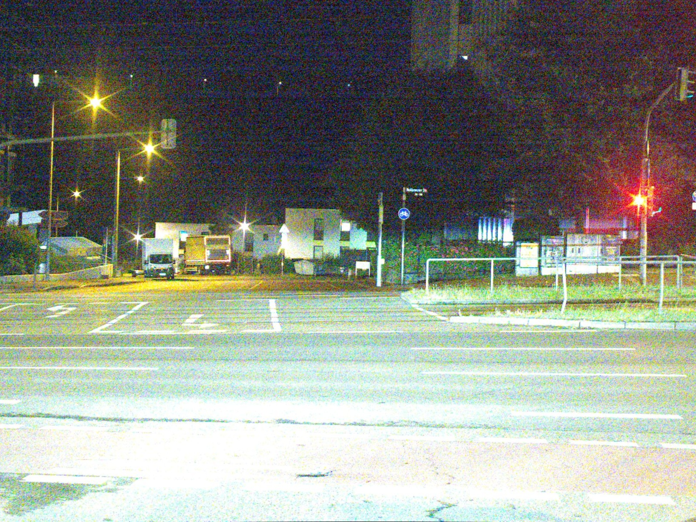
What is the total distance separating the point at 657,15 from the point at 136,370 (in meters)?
44.1

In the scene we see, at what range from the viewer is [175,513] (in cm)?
845

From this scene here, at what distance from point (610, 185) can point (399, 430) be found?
39983 millimetres

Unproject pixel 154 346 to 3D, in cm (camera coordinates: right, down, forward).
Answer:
(-266, 117, 2048)

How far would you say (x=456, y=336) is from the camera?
22.8 metres

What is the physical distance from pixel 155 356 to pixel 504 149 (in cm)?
4090

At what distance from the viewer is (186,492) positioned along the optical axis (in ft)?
30.0

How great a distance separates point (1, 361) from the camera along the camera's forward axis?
60.1ft

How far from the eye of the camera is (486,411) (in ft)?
45.2

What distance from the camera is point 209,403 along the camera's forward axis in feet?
45.7

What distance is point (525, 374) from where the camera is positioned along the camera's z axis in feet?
56.6

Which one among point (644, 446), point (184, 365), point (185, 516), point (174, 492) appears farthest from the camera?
point (184, 365)

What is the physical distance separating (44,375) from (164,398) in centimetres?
268

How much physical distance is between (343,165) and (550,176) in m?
28.5

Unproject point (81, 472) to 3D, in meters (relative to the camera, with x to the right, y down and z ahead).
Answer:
(-1.75, 1.37, 9.78)

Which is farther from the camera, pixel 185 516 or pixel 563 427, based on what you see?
pixel 563 427

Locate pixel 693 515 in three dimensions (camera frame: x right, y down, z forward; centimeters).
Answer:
(203, 149, 877)

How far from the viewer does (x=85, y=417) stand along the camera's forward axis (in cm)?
1275

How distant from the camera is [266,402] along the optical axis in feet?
46.3

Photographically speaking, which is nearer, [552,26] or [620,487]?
[620,487]

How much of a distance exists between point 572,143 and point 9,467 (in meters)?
42.6

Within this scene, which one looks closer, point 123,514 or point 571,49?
point 123,514

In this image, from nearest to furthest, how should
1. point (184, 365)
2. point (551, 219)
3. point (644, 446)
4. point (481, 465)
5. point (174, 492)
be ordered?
1. point (174, 492)
2. point (481, 465)
3. point (644, 446)
4. point (184, 365)
5. point (551, 219)
